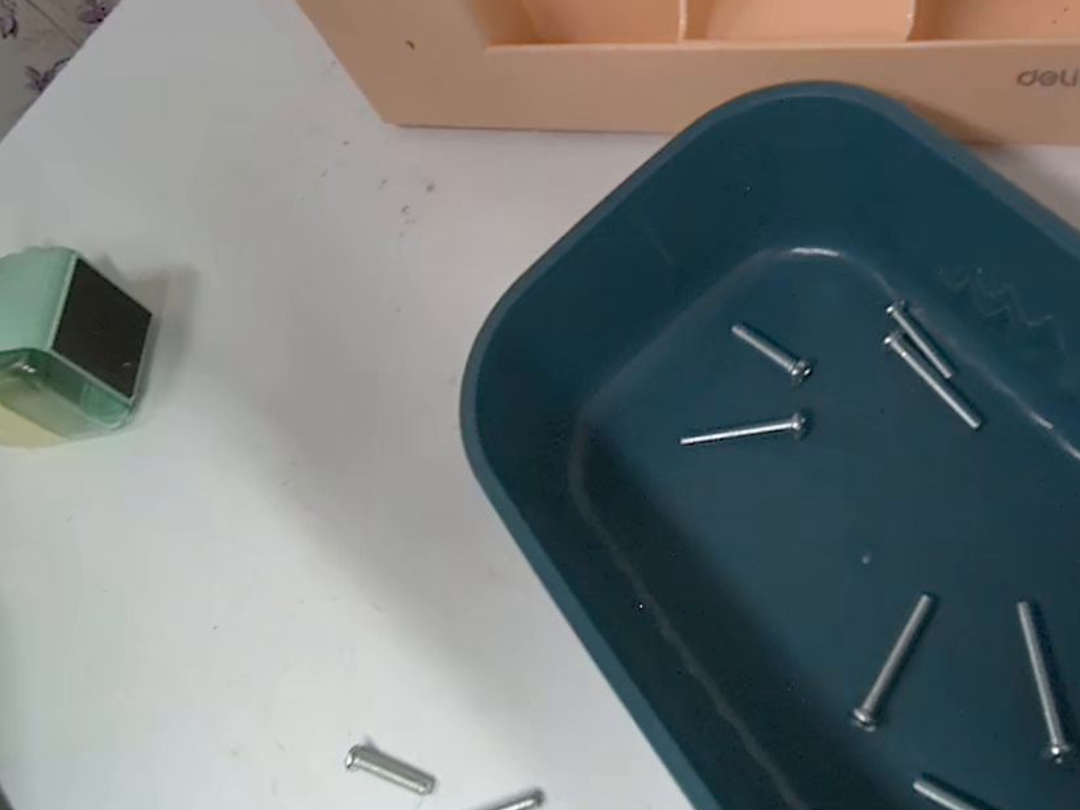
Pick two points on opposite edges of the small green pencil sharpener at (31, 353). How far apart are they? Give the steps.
True size ≈ 8.8 cm
Opposite edges: (12, 445), (55, 247)
Apparent size = √((55 - 12)² + (445 - 247)²) = 203 px
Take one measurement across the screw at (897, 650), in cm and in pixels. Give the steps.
True size ≈ 4.4 cm
Opposite edges: (861, 727), (924, 594)
Apparent size = √((924 - 861)² + (727 - 594)²) = 147 px
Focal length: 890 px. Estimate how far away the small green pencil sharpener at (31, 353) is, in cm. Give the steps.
Distance from the camera = focal length × true size / apparent size = 890 × 8.8 / 203 = 38.6 cm
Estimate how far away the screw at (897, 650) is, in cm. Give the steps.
Distance from the camera = focal length × true size / apparent size = 890 × 4.4 / 147 = 26.6 cm
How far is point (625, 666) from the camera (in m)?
0.24
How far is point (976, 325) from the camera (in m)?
0.29
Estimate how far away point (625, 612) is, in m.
0.30
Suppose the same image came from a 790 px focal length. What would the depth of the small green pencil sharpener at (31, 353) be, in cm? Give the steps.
Distance from the camera = focal length × true size / apparent size = 790 × 8.8 / 203 = 34.2 cm
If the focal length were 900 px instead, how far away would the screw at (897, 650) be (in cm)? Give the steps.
Distance from the camera = focal length × true size / apparent size = 900 × 4.4 / 147 = 26.9 cm
